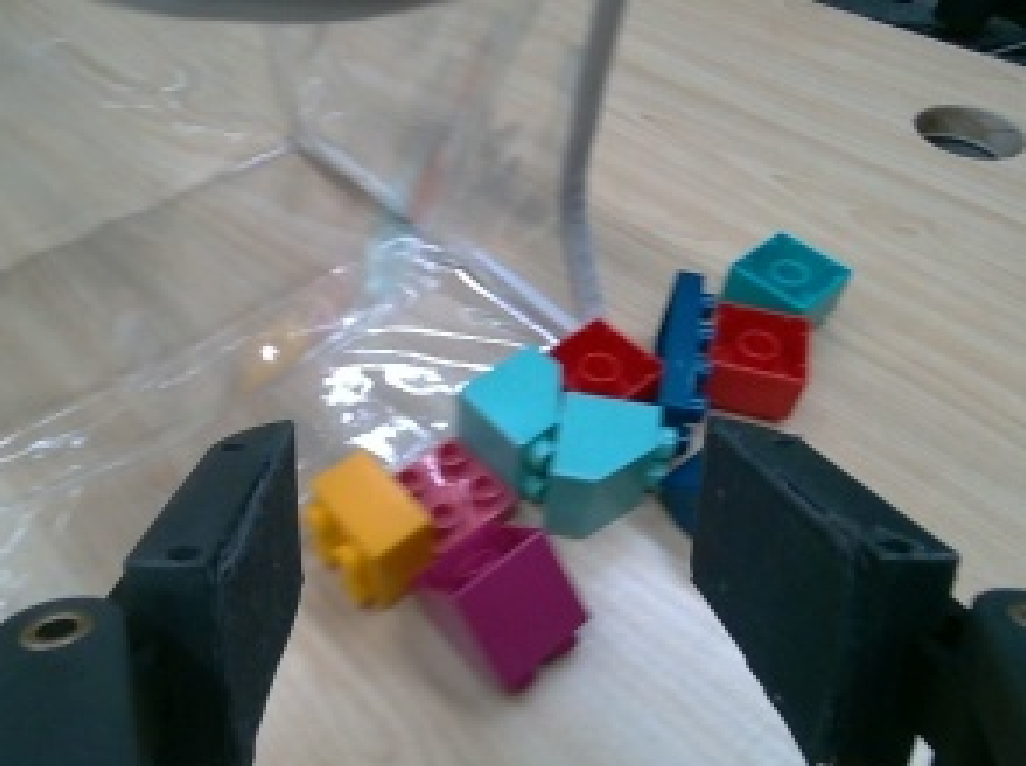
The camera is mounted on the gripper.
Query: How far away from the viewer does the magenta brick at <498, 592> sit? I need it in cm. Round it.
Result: 20 cm, roughly.
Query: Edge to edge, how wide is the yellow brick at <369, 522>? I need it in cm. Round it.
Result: About 4 cm across.
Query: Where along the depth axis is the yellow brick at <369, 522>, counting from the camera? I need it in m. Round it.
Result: Roughly 0.20 m from the viewpoint.
